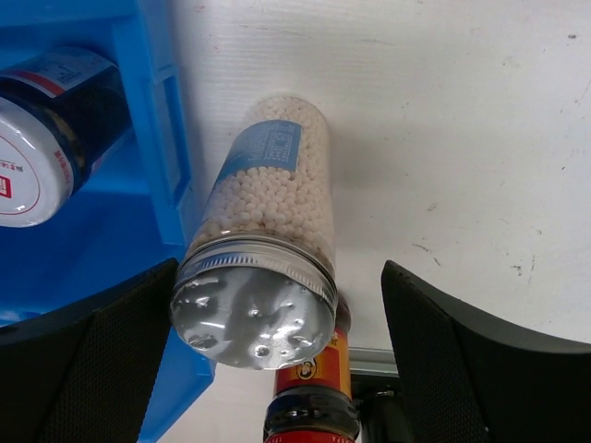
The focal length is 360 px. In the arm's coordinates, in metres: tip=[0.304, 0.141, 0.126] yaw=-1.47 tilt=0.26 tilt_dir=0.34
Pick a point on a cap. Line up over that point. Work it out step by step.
Cap: at (35, 170)
Going straight down, the gripper lands at: (280, 267)
Offset right in the picture ≈ -0.103 m
Offset up in the picture ≈ 0.032 m
Picture right, in the arm's axes = (cos(yaw), sin(yaw)) = (cos(-1.47), sin(-1.47)) = (0.101, -0.995)
Picture up, in the arm's axes = (-sin(yaw), cos(yaw)) = (0.995, 0.101)
Move = offset right × picture right + offset up × picture up = -0.103 × (0.101, -0.995) + 0.032 × (0.995, 0.101) = (0.021, 0.106) m
New position = tip + move = (0.304, 0.141) + (0.021, 0.106) = (0.325, 0.247) m
Length of the move = √(0.021² + 0.106²) = 0.108 m
Already lined up (within 0.02 m)? 0.108 ≥ 0.02, so no
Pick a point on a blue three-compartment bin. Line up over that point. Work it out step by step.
Blue three-compartment bin: at (134, 212)
Going straight down, the gripper lands at: (280, 267)
Offset right in the picture ≈ -0.113 m
Offset up in the picture ≈ -0.041 m, after correcting for the viewing angle (in raw pixels, the point is above the landing spot)
Picture right, in the arm's axes = (cos(yaw), sin(yaw)) = (cos(-1.47), sin(-1.47)) = (0.101, -0.995)
Picture up, in the arm's axes = (-sin(yaw), cos(yaw)) = (0.995, 0.101)
Move = offset right × picture right + offset up × picture up = -0.113 × (0.101, -0.995) + (-0.041) × (0.995, 0.101) = (-0.052, 0.108) m
New position = tip + move = (0.304, 0.141) + (-0.052, 0.108) = (0.252, 0.249) m
Length of the move = √((-0.052)² + 0.108²) = 0.120 m
Already lined up (within 0.02 m)? 0.120 ≥ 0.02, so no
